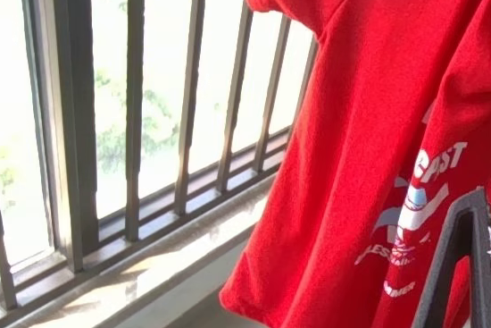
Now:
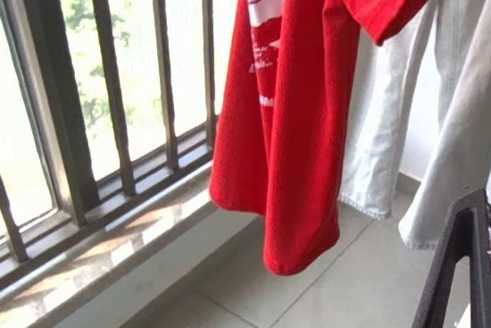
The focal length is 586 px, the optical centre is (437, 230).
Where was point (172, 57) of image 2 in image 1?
[196, 107]
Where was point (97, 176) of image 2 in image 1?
[101, 216]
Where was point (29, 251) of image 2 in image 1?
[19, 297]
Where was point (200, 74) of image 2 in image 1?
[220, 122]
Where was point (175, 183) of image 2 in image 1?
[178, 228]
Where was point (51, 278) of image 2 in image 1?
[38, 326]
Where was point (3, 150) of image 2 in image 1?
[7, 196]
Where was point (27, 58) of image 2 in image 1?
[48, 107]
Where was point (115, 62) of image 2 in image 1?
[139, 114]
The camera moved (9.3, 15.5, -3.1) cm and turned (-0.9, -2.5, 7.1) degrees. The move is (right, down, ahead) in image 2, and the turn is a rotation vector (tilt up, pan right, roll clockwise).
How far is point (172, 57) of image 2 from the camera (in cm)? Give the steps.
In image 1: (196, 107)
Lens distortion: small
Corrected for the turn = (196, 107) rotated by (0.9, 2.5, -7.1) degrees = (211, 128)
Disparity in y = 128 - 57 = 71 px
Pixels from centre = 128 - 230 = -102 px
Depth = (focal length * move down - pixels from centre * move ahead) / disparity = (586 * 15.5 - (-102) * (-3.1)) / 71 = (9083 - 316.2) / 71 = 8766.8 / 71 = 123.5 cm
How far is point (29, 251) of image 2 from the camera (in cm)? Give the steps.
In image 1: (19, 297)
Lens distortion: small
Corrected for the turn = (19, 297) rotated by (0.9, 2.5, -7.1) degrees = (68, 334)
Disparity in y = 334 - 251 = 83 px
Pixels from centre = 334 - 230 = 104 px
Depth = (focal length * move down - pixels from centre * move ahead) / disparity = (586 * 15.5 - 104 * (-3.1)) / 83 = (9083 - (-322.4)) / 83 = 9405.4 / 83 = 113.3 cm
